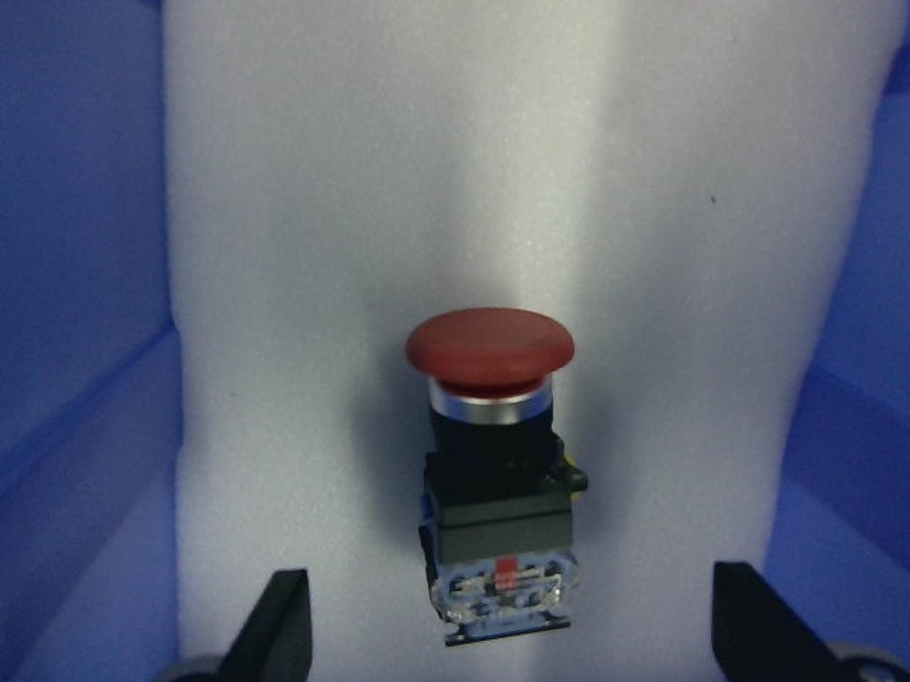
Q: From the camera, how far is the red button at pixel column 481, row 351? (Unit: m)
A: Approximately 0.146 metres.
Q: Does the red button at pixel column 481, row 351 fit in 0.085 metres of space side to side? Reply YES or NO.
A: YES.
